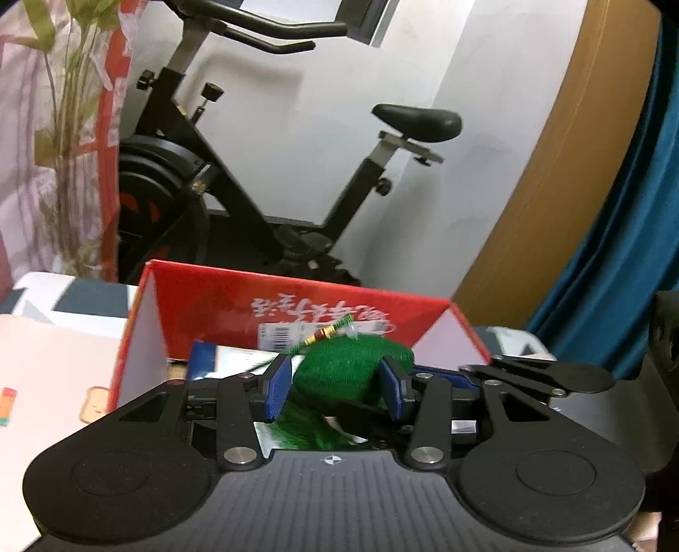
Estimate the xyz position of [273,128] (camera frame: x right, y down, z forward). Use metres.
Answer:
(-0.189, -0.501, 0.907)

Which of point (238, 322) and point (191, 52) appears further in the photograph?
point (191, 52)

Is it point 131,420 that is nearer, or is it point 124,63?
point 131,420

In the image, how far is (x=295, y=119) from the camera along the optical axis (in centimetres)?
90.6

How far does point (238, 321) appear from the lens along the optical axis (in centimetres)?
26.6

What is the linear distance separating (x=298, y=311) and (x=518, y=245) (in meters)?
0.59

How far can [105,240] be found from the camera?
21.17 inches

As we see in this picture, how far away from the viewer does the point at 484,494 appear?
0.04 metres

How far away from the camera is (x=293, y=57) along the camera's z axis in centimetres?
78.4

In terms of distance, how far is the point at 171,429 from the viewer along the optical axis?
0.203 ft

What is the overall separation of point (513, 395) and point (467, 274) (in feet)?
2.40

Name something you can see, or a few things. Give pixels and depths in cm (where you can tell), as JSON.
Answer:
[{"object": "green tassel", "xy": [310, 429]}, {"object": "teal curtain", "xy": [628, 254]}, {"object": "open red box", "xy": [296, 293], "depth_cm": 26.5}]

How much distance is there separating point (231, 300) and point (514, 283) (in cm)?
72.1

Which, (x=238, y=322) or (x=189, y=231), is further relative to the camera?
(x=189, y=231)

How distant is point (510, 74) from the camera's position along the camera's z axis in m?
0.61

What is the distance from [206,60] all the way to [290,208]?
597mm

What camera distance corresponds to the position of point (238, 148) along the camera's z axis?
0.92 metres

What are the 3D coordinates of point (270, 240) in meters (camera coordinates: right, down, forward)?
(-0.169, -0.123, 0.839)
